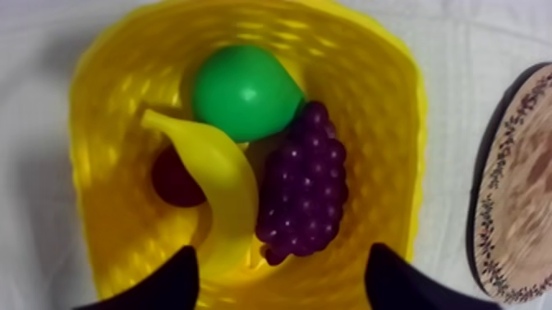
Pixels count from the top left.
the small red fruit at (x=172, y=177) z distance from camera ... 0.22 m
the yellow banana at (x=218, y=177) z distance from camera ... 0.20 m
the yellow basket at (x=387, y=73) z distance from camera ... 0.17 m
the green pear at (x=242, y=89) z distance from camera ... 0.19 m
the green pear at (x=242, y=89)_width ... 0.07 m
